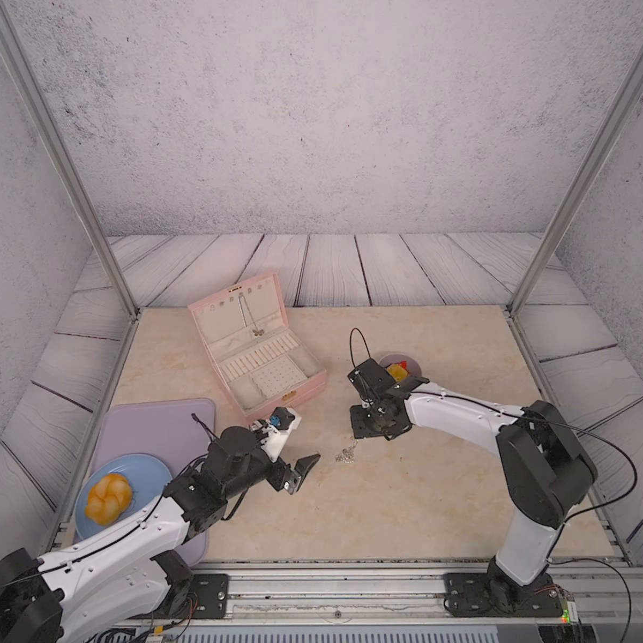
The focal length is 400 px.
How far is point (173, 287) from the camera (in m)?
1.215
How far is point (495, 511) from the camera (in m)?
0.851
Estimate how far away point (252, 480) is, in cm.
67.7
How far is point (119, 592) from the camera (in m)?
0.558
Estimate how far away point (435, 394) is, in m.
0.628
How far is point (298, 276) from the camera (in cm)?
118.0
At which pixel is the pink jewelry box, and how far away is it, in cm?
(259, 365), 101.8 cm
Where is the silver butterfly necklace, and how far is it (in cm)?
(241, 298), 97.8 cm
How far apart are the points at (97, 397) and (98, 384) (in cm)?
3.3
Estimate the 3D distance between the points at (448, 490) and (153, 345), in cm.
85.1
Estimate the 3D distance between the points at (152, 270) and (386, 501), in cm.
87.3
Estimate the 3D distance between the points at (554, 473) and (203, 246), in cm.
94.3
